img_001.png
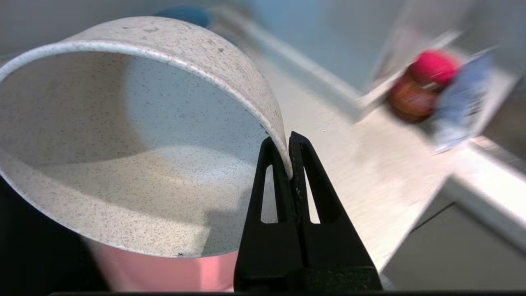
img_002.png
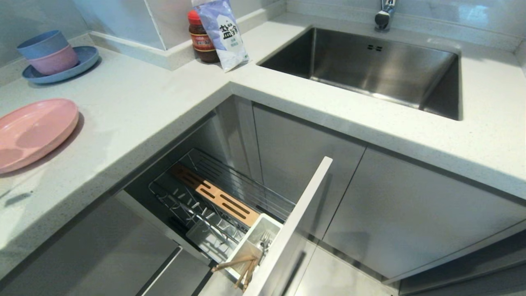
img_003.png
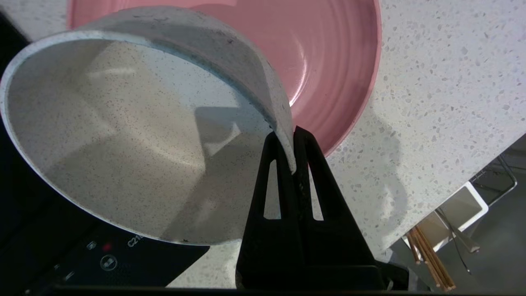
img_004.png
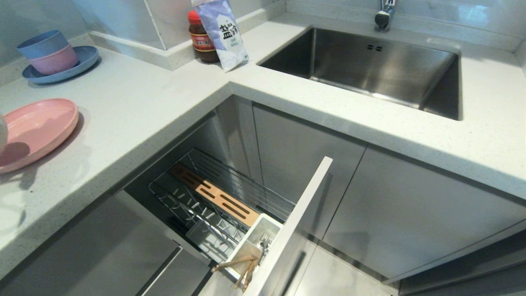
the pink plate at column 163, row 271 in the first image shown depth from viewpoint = 304 millimeters
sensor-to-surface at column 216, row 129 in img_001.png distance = 180 millimeters
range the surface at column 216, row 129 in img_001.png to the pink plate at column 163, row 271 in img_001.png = 212 millimeters
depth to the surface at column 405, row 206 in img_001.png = 384 millimeters
